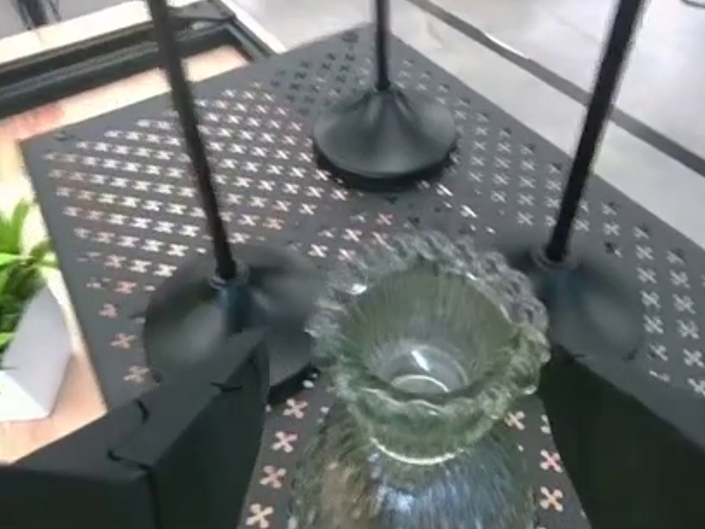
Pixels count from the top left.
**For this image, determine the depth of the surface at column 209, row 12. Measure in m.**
0.598 metres

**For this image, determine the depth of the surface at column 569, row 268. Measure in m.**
0.175 metres

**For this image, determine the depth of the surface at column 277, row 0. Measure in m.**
2.264 metres

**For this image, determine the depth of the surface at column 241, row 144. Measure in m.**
0.265 metres

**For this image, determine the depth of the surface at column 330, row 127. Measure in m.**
0.251 metres

